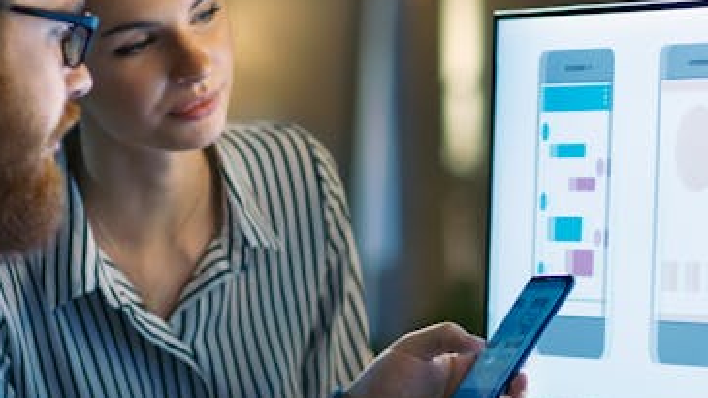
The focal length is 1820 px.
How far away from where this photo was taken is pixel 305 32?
3.13 m

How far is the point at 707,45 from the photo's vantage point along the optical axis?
5.09ft

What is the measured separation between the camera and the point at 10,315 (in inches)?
69.1

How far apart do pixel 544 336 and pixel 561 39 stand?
267 mm

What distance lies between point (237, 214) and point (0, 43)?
63 cm

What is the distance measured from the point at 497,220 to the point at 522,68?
14 centimetres

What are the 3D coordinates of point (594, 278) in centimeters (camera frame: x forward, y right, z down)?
(160, 21, 7)

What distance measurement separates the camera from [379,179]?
551cm

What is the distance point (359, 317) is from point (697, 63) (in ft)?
1.87

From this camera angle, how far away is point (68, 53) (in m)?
1.39

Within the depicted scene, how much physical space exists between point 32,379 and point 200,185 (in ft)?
1.00

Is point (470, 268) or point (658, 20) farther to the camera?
point (470, 268)

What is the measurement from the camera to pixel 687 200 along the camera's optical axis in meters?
1.55

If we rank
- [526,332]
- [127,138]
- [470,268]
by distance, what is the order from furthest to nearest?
[470,268], [127,138], [526,332]

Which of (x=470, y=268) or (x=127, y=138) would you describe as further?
(x=470, y=268)

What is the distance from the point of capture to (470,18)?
5377 millimetres

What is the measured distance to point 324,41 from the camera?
3.14 meters

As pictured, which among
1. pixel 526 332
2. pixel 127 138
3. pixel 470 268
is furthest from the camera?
pixel 470 268

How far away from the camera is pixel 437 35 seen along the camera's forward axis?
544 centimetres

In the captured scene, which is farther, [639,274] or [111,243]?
[111,243]

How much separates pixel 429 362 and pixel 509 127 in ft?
0.81

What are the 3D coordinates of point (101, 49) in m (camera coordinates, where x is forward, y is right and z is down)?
(1.81, -0.25, -0.15)

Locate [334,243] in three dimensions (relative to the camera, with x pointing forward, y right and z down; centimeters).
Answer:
(199, -2, 5)
